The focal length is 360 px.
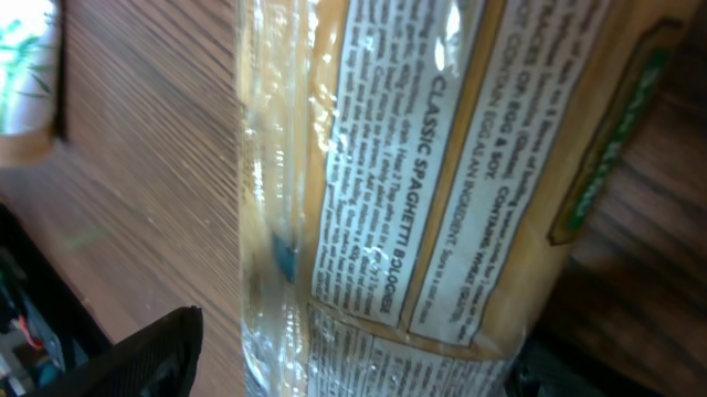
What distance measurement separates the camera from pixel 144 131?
17.0 cm

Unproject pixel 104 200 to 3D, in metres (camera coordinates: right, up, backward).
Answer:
(-0.156, -0.002, -0.226)

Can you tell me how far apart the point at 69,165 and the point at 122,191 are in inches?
2.78

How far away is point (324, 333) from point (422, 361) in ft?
0.074

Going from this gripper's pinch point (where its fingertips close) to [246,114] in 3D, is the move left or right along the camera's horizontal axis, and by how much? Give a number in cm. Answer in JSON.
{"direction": "left", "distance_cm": 2.3}

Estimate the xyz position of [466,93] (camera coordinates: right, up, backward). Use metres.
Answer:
(0.017, 0.015, -0.053)

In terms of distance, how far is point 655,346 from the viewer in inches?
3.10

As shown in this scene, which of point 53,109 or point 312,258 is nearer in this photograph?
point 312,258

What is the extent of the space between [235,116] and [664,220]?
0.407ft

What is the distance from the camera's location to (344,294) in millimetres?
75

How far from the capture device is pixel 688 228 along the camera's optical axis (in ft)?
0.225

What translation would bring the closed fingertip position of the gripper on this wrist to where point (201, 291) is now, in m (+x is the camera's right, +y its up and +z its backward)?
(-0.080, -0.016, -0.097)

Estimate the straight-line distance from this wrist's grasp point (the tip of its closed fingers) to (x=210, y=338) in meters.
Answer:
0.143

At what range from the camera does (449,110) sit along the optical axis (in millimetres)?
54

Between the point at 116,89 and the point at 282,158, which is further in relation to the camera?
the point at 116,89

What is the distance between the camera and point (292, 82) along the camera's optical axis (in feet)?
0.219

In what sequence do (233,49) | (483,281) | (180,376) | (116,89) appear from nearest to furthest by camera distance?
1. (483,281)
2. (180,376)
3. (233,49)
4. (116,89)

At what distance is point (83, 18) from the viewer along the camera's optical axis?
167 mm

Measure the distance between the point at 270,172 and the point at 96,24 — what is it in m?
0.150

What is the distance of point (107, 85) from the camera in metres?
0.175

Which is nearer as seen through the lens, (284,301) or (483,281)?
(483,281)

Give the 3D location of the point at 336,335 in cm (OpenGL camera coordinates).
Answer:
(-0.3, -3.1, -8.0)

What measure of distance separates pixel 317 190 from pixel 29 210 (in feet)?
1.309

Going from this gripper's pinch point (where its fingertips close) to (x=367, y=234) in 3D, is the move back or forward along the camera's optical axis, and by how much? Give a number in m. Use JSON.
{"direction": "back", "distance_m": 0.027}

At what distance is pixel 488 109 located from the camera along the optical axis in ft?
0.174

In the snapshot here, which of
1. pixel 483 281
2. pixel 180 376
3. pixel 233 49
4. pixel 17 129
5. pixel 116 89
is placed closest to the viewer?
pixel 483 281

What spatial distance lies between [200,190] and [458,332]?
0.422ft
